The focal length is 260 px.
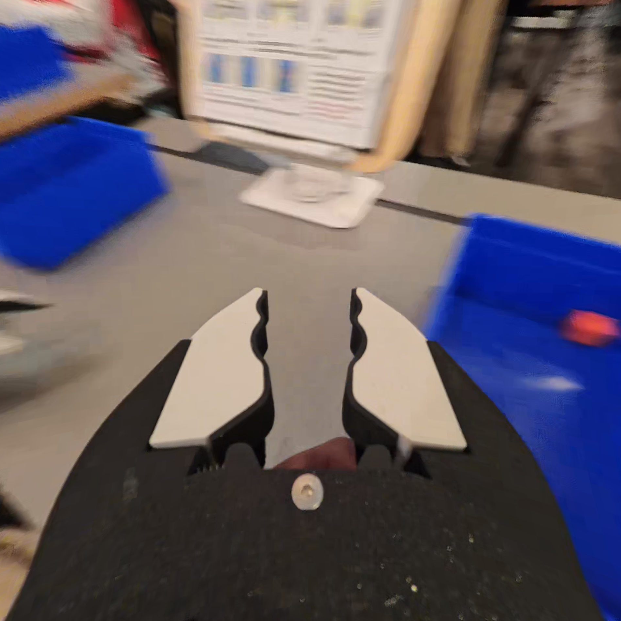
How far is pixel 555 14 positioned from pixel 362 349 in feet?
8.37

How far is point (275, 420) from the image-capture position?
26.9 cm

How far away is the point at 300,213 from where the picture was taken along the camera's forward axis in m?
0.47

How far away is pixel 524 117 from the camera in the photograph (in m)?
1.70

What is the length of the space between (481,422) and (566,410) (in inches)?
11.51

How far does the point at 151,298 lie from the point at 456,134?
154.5cm

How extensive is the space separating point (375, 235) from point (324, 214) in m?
0.10

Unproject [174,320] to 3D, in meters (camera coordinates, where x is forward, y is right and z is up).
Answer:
(0.350, -0.182, -0.013)

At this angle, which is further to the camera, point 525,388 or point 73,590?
point 525,388

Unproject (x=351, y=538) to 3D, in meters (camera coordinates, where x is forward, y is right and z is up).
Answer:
(0.044, 0.007, -0.038)

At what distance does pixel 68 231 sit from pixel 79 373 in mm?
250

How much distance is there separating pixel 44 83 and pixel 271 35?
77.6 centimetres

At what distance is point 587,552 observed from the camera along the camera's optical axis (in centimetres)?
19.9

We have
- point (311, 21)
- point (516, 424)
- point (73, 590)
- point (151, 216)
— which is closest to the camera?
point (73, 590)

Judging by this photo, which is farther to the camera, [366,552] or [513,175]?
[513,175]

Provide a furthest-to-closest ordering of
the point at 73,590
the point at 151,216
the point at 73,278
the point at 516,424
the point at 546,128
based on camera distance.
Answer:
the point at 546,128
the point at 151,216
the point at 73,278
the point at 516,424
the point at 73,590

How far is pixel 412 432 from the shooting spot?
0.208 feet

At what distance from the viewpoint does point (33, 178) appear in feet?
1.62

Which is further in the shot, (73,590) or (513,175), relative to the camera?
(513,175)

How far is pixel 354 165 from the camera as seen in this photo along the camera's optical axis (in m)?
0.34

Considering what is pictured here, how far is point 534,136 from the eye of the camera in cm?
213.9

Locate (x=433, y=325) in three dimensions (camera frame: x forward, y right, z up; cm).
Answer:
(21.0, 9.9, -1.2)

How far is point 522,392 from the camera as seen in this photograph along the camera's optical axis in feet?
0.89
